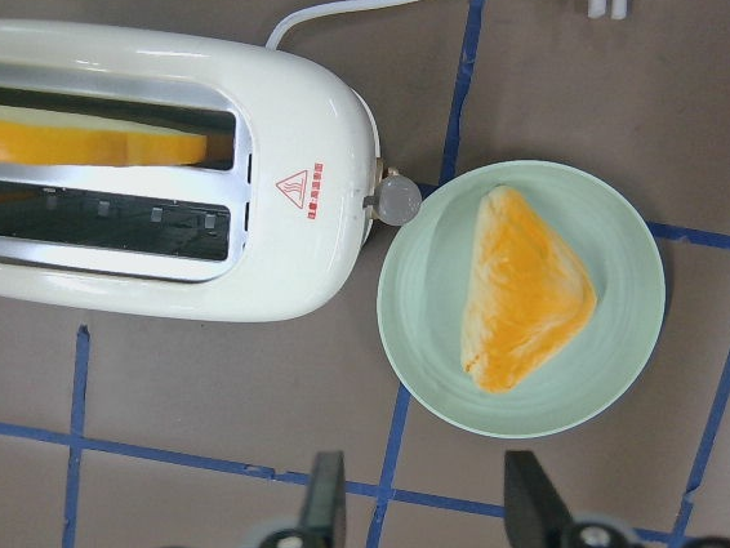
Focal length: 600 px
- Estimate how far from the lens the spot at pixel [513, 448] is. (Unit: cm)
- 46.0 centimeters
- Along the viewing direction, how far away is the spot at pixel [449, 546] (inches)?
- 18.9 inches
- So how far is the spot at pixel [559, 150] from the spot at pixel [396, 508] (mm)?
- 299 millimeters
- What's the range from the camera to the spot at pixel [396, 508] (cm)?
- 47.4 centimeters
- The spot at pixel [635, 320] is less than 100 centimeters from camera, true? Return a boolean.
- true
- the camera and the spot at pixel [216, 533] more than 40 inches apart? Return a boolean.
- false
